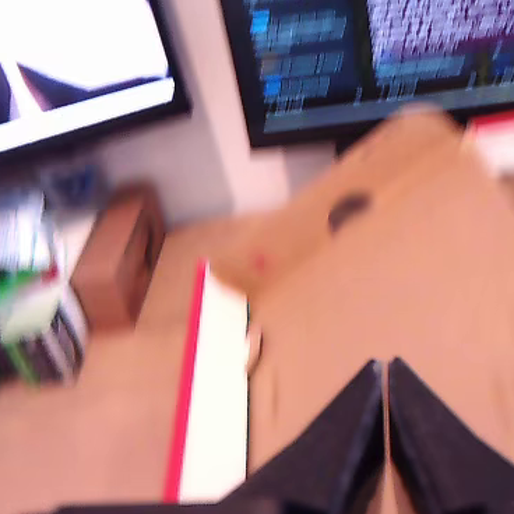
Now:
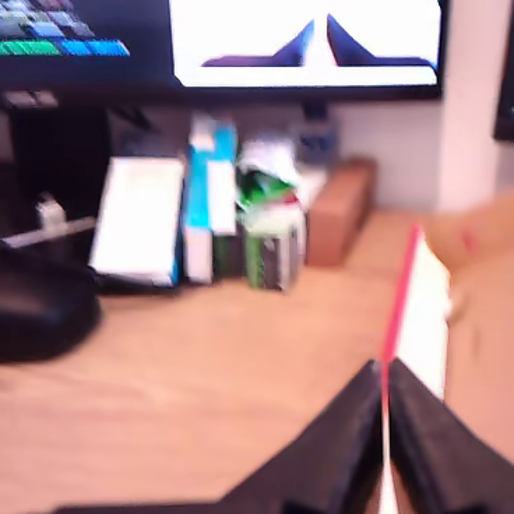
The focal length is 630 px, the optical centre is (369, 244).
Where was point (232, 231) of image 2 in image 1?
out of view
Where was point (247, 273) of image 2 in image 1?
[21, 374]
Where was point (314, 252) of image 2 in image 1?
[96, 318]
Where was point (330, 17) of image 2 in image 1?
[25, 60]
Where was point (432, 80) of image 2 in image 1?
[168, 96]
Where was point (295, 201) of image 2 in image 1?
[55, 274]
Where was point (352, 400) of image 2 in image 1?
on the gripper
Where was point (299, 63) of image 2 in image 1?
[4, 118]
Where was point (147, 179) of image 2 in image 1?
out of view
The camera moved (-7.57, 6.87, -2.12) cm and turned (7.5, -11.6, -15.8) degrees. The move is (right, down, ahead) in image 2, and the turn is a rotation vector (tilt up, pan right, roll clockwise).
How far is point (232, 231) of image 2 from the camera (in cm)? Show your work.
In image 1: out of view, so can't triangulate
Depth ≈ 46.1 cm
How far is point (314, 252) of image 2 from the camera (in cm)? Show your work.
In image 1: (96, 318)
Lens distortion: small
Without the rotation = (96, 318) rotated by (-7.5, 11.6, 15.8) degrees = (213, 338)
Parallax in x = 213 − 314 = -101 px
Pixels from centre = 213 − 369 = -156 px
Depth = (focal length × move right − pixels from centre × move ahead) / parallax = (630 × (-7.57) − (-156) × (-2.12)) / (-101) = (-4769.1 − 330.72) / (-101) = -5099.82 / (-101) = 50.5 cm
